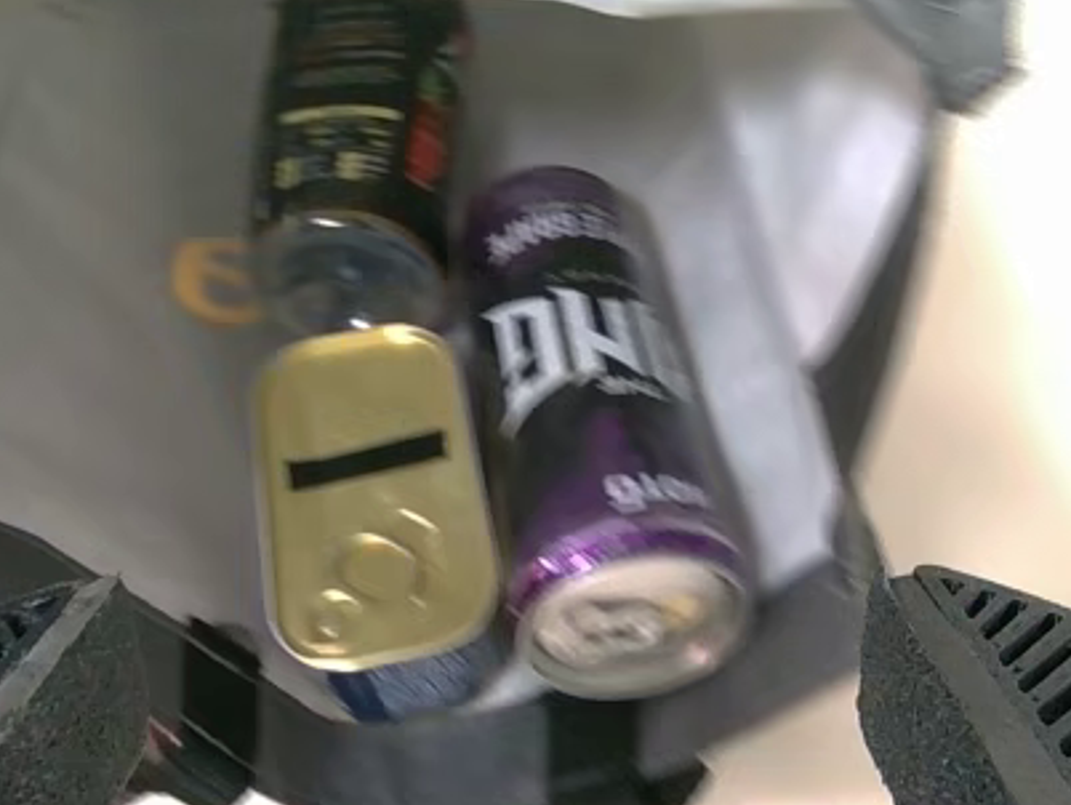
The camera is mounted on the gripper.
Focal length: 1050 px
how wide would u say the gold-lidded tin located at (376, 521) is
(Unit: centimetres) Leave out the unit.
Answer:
5.7
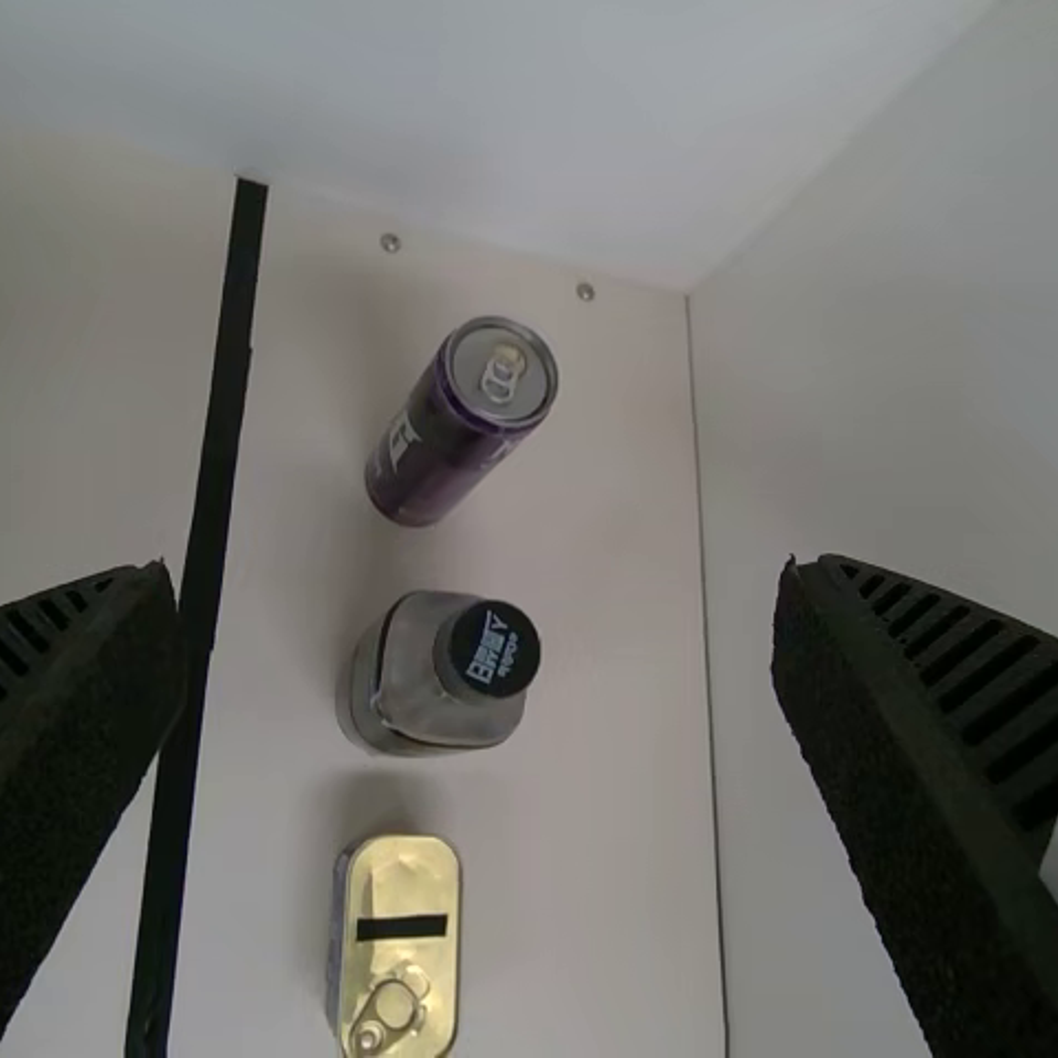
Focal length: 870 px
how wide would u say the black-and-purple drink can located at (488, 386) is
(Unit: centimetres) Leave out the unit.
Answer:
5.2
